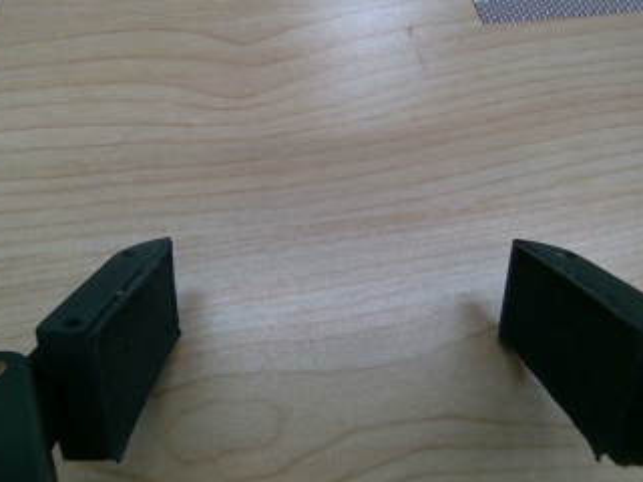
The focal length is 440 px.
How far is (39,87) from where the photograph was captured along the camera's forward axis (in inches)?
5.28

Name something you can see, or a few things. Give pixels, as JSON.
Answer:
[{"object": "placemat", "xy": [599, 7]}]

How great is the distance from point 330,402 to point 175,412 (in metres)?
0.034

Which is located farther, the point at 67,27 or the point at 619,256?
the point at 67,27

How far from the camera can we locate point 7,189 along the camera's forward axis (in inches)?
4.60

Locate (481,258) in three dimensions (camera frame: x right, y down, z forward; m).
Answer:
(0.041, 0.004, 0.113)

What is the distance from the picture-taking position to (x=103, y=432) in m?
0.064

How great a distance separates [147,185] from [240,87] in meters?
0.044

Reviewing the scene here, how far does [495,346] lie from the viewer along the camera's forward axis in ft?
0.337

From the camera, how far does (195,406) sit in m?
0.094

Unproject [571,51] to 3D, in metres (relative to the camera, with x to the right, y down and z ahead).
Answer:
(0.084, -0.064, 0.150)

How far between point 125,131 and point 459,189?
0.098 metres

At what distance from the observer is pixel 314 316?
0.342 ft

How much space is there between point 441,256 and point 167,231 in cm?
7.1

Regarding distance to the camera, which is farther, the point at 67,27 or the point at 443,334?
the point at 67,27

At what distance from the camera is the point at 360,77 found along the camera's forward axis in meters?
0.141

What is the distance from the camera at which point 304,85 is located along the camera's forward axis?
138mm

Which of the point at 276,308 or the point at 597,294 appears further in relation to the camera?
the point at 276,308
